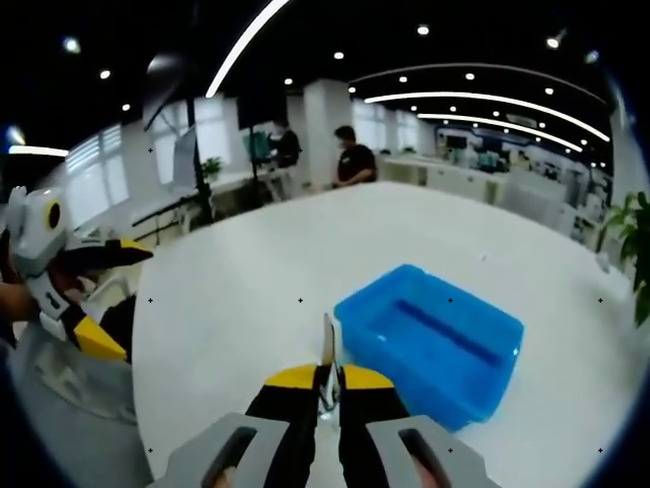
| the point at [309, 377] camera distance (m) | 0.084 |
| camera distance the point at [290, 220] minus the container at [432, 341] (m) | 0.392 |
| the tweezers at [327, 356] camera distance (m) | 0.096 |
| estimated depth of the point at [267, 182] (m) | 2.120 |
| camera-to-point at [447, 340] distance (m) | 0.210 |
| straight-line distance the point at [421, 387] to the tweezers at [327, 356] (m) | 0.103 |
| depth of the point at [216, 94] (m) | 2.790 |
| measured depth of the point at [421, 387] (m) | 0.138 |
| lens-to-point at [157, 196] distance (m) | 3.056 |
